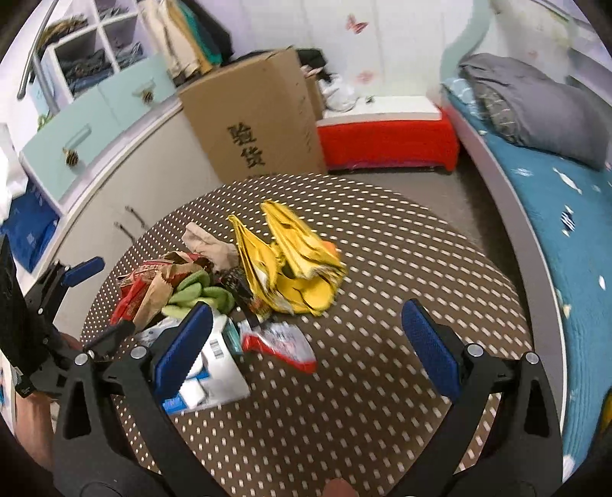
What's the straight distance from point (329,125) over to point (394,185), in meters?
roughly 0.495 meters
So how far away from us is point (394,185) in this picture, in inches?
roughly 49.9 inches
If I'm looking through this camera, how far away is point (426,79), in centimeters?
roughly 108.1 centimeters
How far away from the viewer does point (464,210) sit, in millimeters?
roughly 1039 millimeters
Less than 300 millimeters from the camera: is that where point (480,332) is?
yep
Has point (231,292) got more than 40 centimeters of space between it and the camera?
nope
